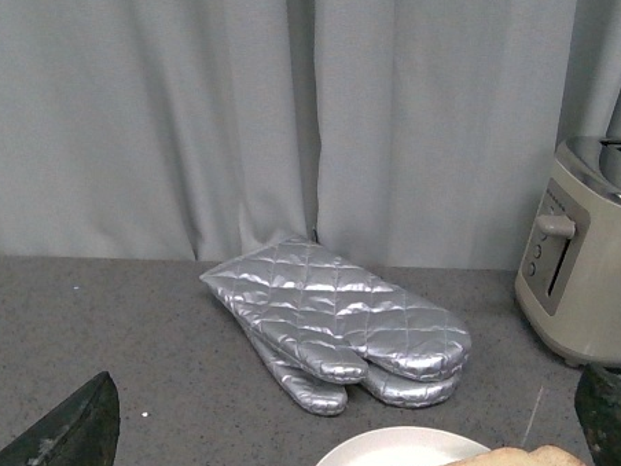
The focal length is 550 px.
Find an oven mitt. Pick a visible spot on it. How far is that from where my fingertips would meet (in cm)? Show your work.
Where the fingertips would meet: at (344, 384), depth ≈ 10.2 cm
Oven mitt: at (324, 316), depth ≈ 55.2 cm
Forward = object depth − fingertip depth = 55.2 − 10.2 = 45.0 cm
Right of the fingertips ≈ 2.6 cm
Down from the fingertips ≈ 1.4 cm
Distance = √(forward² + right² + down²) = √(45.0² + 2.6² + 1.4²) = 45.1 cm
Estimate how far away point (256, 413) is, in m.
0.482
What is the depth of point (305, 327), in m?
0.527
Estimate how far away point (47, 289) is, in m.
0.632
